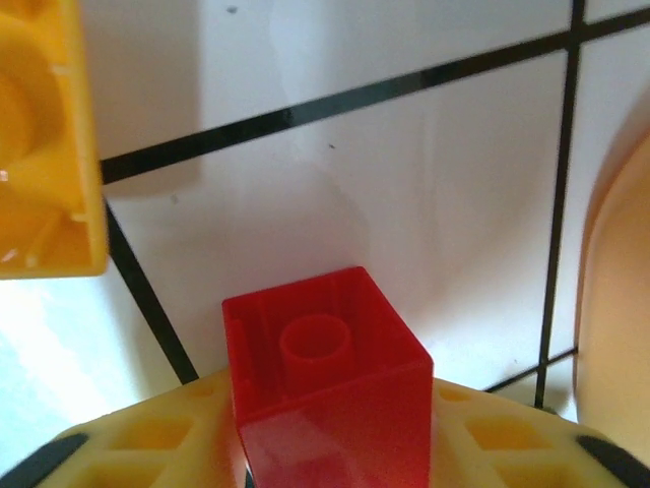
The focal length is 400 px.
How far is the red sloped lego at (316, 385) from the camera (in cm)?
6.8
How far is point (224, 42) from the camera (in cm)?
6.4
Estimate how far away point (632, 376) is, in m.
0.106
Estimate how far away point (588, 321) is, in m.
0.117
